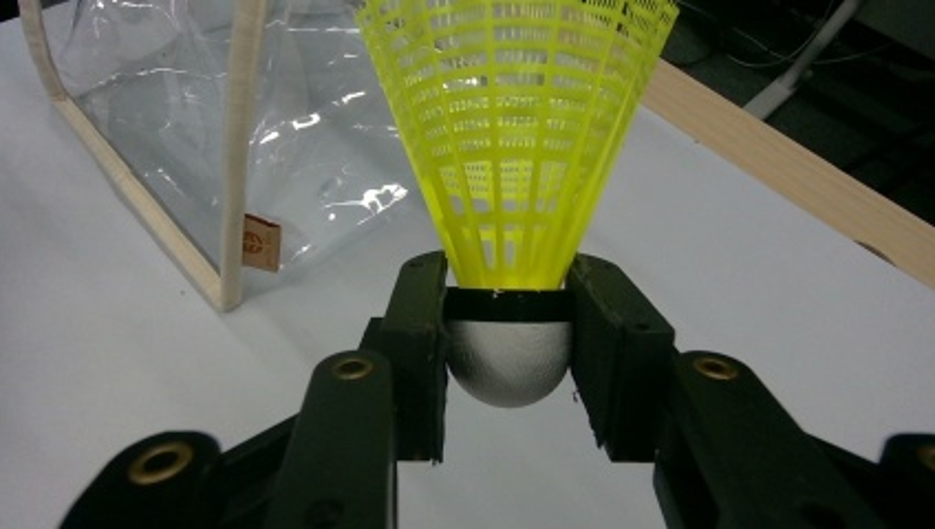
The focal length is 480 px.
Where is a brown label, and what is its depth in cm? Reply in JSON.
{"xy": [261, 230], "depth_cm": 22.4}
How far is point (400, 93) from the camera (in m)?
0.086
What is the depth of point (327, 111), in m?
0.329
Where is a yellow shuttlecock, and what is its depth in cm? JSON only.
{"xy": [514, 76], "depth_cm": 8.0}
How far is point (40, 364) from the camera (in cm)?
22.7
